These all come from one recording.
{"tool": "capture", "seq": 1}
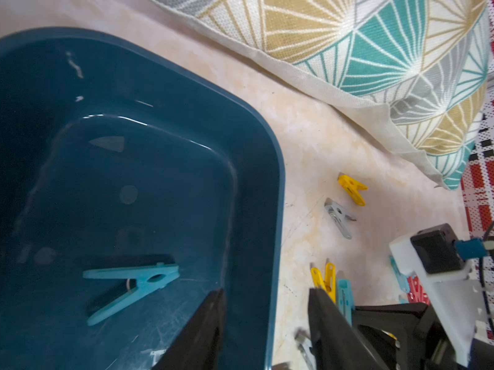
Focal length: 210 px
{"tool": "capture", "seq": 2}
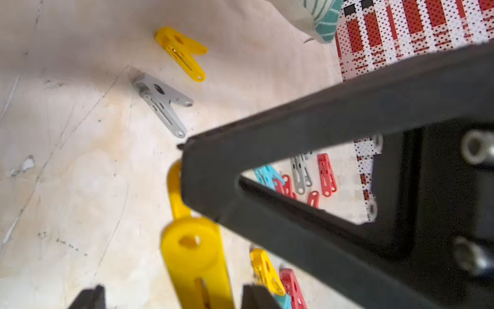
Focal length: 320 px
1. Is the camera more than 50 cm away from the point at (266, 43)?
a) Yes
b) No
b
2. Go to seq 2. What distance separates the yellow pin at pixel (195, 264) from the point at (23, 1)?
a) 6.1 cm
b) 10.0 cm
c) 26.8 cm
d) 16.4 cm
d
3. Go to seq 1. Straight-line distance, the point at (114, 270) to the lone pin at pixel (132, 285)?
1.7 cm
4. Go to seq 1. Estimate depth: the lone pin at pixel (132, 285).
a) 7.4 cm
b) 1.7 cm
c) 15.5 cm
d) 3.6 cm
c
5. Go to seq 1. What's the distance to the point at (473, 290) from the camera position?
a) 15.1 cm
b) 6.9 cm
a
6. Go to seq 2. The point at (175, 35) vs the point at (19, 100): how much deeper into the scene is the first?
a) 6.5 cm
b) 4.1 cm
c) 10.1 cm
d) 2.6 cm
c
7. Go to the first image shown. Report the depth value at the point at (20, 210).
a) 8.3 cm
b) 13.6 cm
b
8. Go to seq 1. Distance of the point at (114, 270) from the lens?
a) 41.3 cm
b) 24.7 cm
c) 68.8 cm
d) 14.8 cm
d
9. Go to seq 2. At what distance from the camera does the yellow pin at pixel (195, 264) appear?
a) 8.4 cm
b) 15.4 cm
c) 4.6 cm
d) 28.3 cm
a
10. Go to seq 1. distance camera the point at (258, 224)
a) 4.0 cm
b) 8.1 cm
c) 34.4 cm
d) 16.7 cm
d
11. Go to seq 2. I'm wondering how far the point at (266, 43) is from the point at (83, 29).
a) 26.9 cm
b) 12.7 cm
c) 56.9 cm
a
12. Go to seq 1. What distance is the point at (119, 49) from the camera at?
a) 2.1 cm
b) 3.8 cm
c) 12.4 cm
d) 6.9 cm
c
